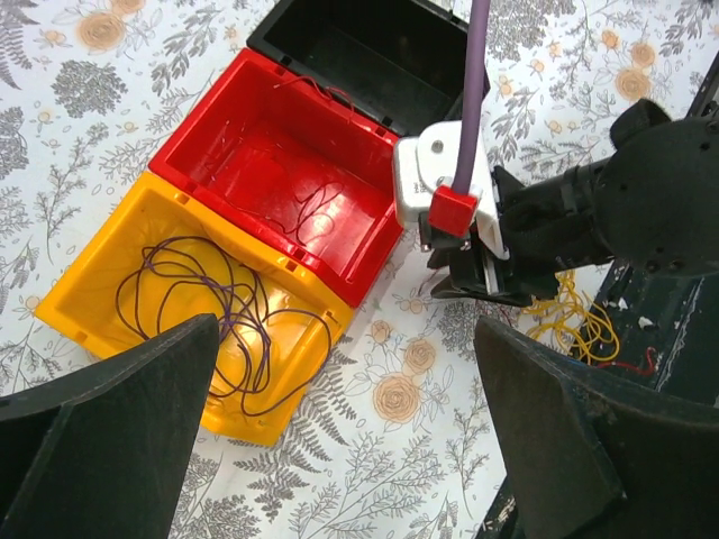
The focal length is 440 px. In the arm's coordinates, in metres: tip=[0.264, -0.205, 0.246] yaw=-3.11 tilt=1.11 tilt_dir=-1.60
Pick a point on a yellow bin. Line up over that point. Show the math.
Yellow bin: at (155, 212)
Going straight down, the gripper lands at: (320, 353)
Error right in the image ≈ -0.124 m
Error up in the image ≈ 0.101 m
Image right, in the arm's axes = (cos(yaw), sin(yaw)) = (cos(-3.11), sin(-3.11)) = (-1.000, -0.032)
Image up, in the arm's axes = (-sin(yaw), cos(yaw)) = (0.032, -1.000)
Move = error right · image right + error up · image up = -0.124 · (-1.000, -0.032) + 0.101 · (0.032, -1.000) = (0.127, -0.097) m
New position = tip + move = (0.264, -0.205) + (0.127, -0.097) = (0.391, -0.302) m
Distance to move = √(0.127² + (-0.097)²) = 0.160 m
Lined up to begin with (within 0.02 m)? 0.160 ≥ 0.02, so no
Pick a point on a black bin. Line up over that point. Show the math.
Black bin: at (393, 53)
Going straight down, the gripper lands at: (320, 353)
Error right in the image ≈ 0.066 m
Error up in the image ≈ 0.282 m
Image right, in the arm's axes = (cos(yaw), sin(yaw)) = (cos(-3.11), sin(-3.11)) = (-1.000, -0.032)
Image up, in the arm's axes = (-sin(yaw), cos(yaw)) = (0.032, -1.000)
Move = error right · image right + error up · image up = 0.066 · (-1.000, -0.032) + 0.282 · (0.032, -1.000) = (-0.057, -0.284) m
New position = tip + move = (0.264, -0.205) + (-0.057, -0.284) = (0.207, -0.489) m
Distance to move = √((-0.057)² + (-0.284)²) = 0.290 m
Lined up to begin with (within 0.02 m)? 0.290 ≥ 0.02, so no
